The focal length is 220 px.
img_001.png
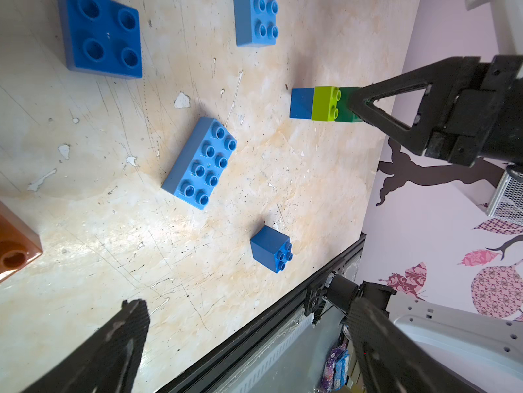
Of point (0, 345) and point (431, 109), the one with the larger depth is point (431, 109).
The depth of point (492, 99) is 6 in.
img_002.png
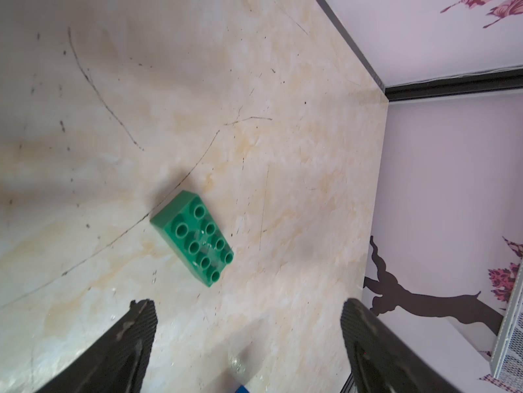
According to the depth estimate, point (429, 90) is 23 in from the camera.
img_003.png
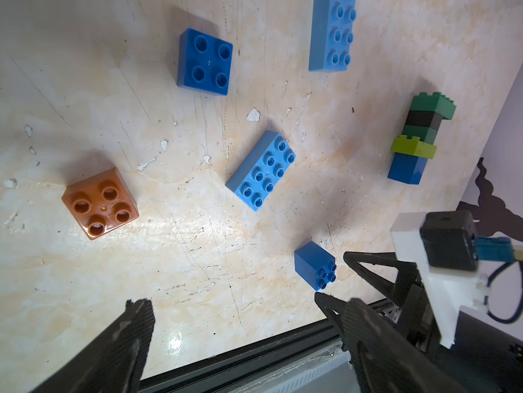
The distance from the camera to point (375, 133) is 12 in.
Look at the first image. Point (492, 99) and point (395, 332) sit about 6 in from each other.
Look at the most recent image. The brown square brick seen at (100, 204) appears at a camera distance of 5 in.
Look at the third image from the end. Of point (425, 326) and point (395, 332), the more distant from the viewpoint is point (425, 326).
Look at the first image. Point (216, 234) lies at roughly 9 in from the camera.
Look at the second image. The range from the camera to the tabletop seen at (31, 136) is 4 in.
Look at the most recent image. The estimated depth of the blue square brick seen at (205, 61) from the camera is 5 in.
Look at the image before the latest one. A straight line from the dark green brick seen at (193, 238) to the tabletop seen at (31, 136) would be 4 in long.
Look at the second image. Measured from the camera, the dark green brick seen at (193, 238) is 6 in away.
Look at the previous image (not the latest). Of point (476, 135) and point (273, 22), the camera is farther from point (476, 135).
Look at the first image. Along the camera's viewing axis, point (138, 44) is 4 in out.
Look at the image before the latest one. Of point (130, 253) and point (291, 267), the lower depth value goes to point (130, 253).
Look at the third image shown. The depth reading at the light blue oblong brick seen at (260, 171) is 8 in.
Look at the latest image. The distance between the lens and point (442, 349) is 8 in.
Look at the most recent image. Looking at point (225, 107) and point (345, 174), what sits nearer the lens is point (225, 107).
